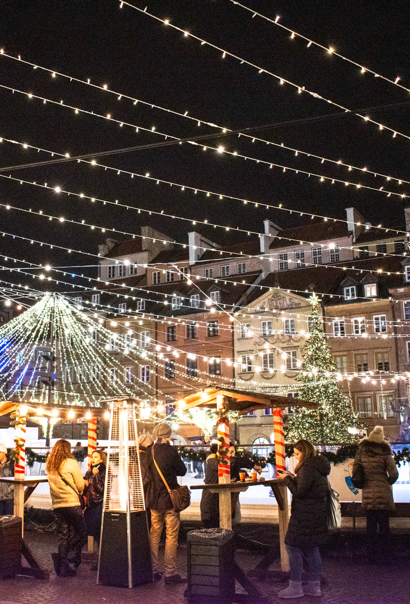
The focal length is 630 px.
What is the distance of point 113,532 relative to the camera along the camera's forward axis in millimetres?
7840

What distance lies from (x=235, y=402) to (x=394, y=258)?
3210 cm

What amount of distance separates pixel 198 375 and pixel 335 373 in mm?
14363

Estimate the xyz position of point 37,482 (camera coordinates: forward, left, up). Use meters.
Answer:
(9.55, 2.54, -2.73)

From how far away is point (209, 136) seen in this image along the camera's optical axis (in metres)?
8.61

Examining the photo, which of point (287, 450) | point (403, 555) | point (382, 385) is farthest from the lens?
point (382, 385)

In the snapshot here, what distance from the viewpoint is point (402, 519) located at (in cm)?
1102

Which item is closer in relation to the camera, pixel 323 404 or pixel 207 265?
pixel 323 404

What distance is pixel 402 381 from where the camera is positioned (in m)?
35.9

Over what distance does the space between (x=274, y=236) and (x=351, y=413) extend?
13479 millimetres

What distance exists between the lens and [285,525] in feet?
28.7

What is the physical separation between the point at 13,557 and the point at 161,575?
2.01 meters

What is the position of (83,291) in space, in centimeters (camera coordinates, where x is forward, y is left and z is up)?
(4112, 794, 70)

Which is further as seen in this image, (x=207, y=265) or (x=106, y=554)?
(x=207, y=265)

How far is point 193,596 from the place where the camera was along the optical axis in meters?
6.53

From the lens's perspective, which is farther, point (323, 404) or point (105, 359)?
point (105, 359)

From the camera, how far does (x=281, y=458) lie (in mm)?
9312

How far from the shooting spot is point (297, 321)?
40156mm

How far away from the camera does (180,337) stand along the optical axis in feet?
144

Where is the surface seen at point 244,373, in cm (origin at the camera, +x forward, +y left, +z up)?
(4128, -258, -469)

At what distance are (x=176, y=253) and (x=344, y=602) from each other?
44168 mm

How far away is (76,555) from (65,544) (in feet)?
1.26

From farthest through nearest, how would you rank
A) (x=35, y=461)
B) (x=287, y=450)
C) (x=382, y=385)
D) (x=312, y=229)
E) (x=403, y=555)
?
1. (x=312, y=229)
2. (x=382, y=385)
3. (x=35, y=461)
4. (x=287, y=450)
5. (x=403, y=555)
